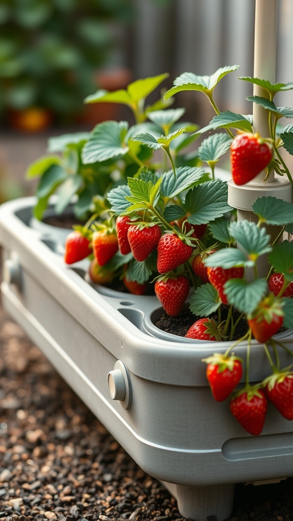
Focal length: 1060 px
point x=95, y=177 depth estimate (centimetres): 111.9
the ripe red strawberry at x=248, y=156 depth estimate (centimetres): 79.1
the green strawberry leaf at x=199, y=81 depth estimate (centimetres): 87.3
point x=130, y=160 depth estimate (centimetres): 107.5
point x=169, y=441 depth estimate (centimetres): 81.0
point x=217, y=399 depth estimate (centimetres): 77.5
